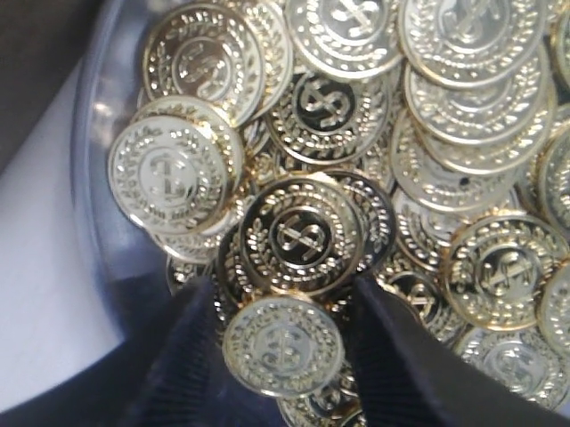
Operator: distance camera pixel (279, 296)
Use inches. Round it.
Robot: I'd estimate 4 inches.
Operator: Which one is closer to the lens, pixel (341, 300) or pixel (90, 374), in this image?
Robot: That's pixel (90, 374).
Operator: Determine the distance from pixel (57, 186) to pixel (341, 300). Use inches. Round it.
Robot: They're about 4 inches apart.
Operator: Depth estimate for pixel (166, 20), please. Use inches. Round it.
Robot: Around 4 inches.
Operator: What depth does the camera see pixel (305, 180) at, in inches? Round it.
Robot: The depth is 5 inches.
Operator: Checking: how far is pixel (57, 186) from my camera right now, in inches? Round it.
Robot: Depth: 5 inches.
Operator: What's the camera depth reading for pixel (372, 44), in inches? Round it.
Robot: Approximately 4 inches.
